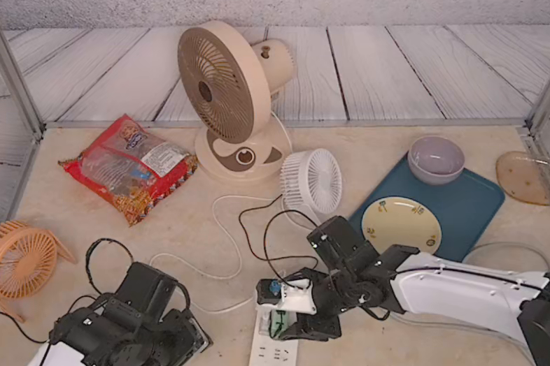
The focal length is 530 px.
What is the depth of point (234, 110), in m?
0.963
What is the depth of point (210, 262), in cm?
100.6
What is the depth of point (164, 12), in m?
1.062
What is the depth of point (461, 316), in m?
0.579
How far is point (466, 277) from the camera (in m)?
0.578
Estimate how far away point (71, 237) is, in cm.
105.1
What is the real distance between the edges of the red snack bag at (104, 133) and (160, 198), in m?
0.218
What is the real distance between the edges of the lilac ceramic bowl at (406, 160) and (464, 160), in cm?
12.1
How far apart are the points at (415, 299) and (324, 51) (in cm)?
64.4
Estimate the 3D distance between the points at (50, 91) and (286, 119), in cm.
54.9
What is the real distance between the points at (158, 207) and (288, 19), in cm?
46.4
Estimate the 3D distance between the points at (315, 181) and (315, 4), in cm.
35.3
